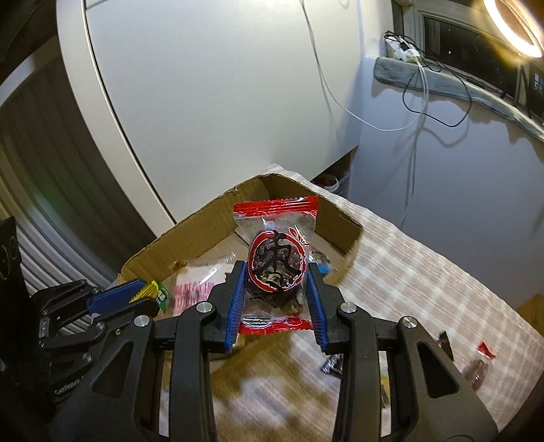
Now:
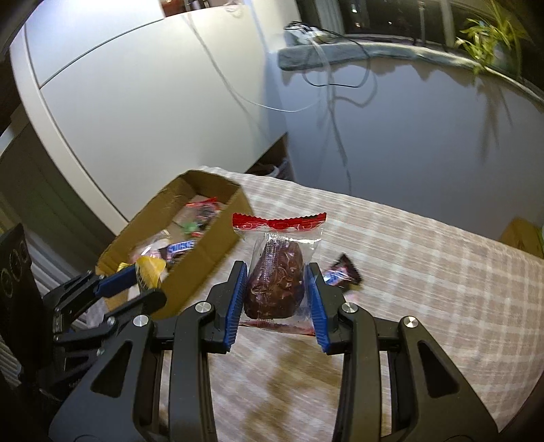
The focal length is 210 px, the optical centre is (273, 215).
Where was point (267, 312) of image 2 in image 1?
moved
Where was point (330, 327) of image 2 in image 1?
on the gripper
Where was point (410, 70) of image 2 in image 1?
[503, 128]
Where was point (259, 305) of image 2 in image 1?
moved
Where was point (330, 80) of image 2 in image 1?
[425, 109]
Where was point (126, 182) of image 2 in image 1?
[177, 163]
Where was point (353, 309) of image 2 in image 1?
on the gripper
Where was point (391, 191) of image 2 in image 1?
[443, 238]
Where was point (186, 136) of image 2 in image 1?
[266, 123]
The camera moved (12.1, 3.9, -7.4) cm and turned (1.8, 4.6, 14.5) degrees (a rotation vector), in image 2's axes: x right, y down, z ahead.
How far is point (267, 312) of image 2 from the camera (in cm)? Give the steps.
In image 1: it moved, so can't triangulate
Estimated depth ≈ 9.7 cm
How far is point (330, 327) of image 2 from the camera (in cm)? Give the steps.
In image 1: it moves with the camera, so can't triangulate
Estimated depth ≈ 6.9 cm
